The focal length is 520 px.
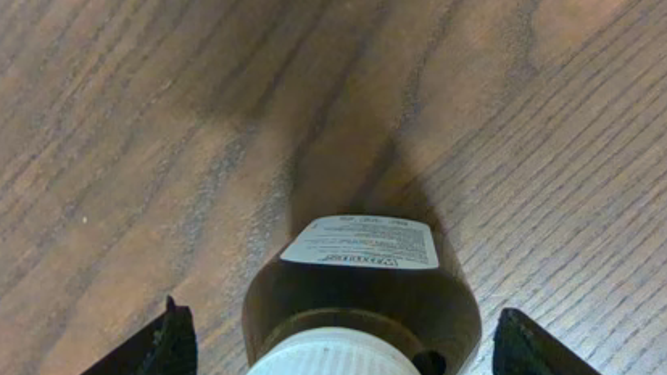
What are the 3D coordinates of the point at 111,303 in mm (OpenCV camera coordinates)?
(-77, 40, 186)

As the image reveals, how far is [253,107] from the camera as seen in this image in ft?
0.561

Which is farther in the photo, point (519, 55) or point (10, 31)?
point (10, 31)

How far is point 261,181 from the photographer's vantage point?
0.173m

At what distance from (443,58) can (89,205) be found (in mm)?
129

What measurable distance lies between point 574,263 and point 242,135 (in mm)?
113

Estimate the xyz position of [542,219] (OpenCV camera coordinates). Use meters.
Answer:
(0.065, 0.010, 0.162)

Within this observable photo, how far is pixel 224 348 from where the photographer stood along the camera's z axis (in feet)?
0.595

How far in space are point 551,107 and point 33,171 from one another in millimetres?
175

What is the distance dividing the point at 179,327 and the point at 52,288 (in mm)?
125

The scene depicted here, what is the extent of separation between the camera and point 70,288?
0.187 meters

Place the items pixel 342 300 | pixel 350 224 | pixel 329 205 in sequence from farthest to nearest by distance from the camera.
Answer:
pixel 329 205 → pixel 350 224 → pixel 342 300

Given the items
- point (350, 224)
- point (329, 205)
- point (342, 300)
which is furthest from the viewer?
point (329, 205)

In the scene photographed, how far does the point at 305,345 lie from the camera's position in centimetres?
7.0

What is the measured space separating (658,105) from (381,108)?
0.084 metres

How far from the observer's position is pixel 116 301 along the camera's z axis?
0.608ft

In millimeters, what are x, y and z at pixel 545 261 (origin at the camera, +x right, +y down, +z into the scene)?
(66, 23, 163)

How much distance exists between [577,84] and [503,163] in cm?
3.3

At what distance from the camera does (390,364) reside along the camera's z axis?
6.8cm

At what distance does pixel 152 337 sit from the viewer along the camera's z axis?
0.265ft

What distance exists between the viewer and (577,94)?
0.156 meters

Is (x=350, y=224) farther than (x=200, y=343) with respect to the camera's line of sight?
No

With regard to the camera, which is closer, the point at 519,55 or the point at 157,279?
the point at 519,55
